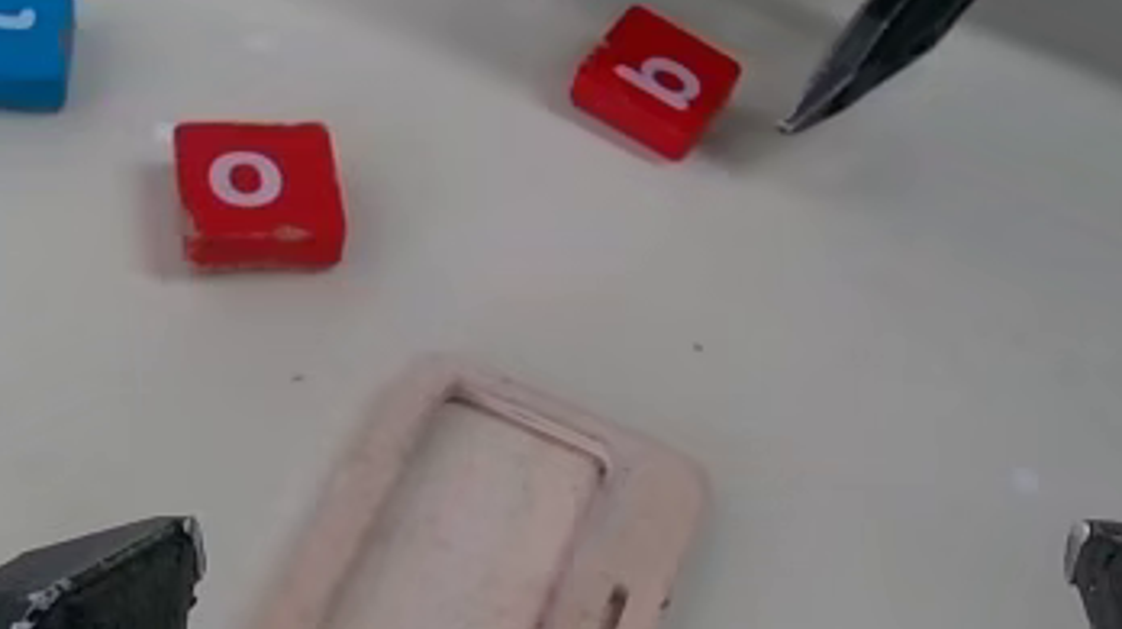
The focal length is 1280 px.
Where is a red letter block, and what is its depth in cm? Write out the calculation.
Position in the image: (656, 82)
Edge pixels: (598, 49), (713, 116)
Size in the image = sqrt((713 - 598)^2 + (116 - 49)^2) = 133 px
Real size: about 2.9 cm
Distance from the camera = focal length * real size / size in the image = 1280 * 2.9 / 133 = 27.9 cm
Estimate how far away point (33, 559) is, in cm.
8.9
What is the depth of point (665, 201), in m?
0.267
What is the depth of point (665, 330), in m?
0.248
